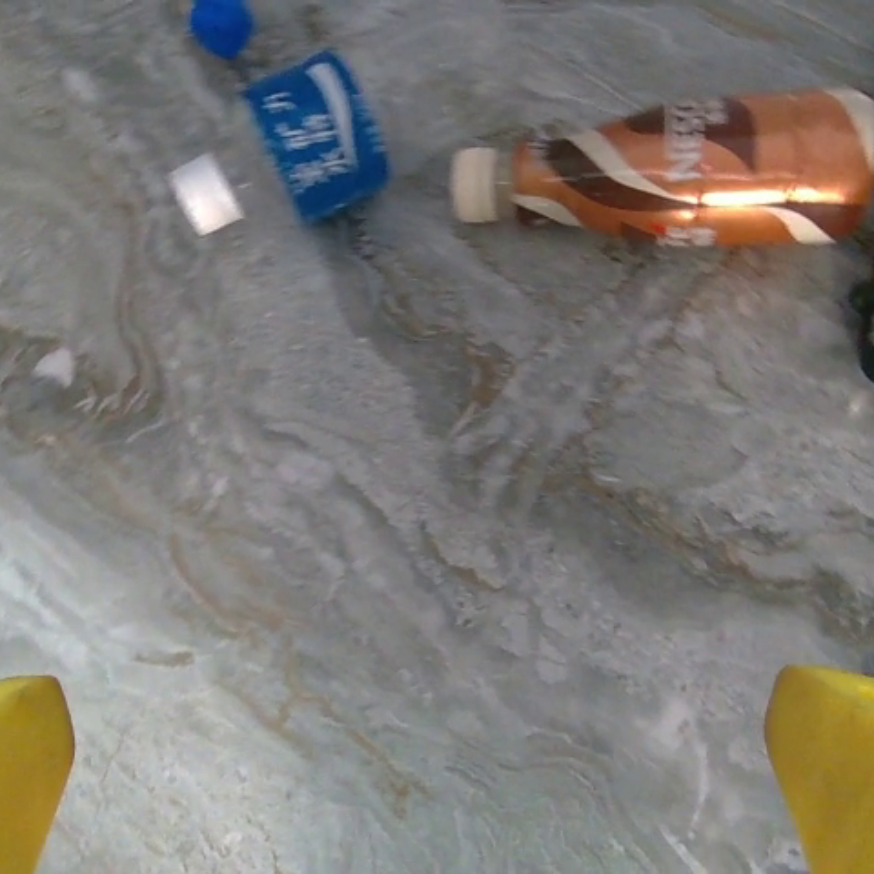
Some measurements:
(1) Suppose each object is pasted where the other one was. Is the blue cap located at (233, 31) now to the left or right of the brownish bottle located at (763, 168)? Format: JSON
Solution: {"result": "right"}
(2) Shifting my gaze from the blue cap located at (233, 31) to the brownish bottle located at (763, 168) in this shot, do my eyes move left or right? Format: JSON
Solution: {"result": "right"}
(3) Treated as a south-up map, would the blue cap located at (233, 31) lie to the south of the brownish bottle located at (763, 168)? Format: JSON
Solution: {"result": "yes"}
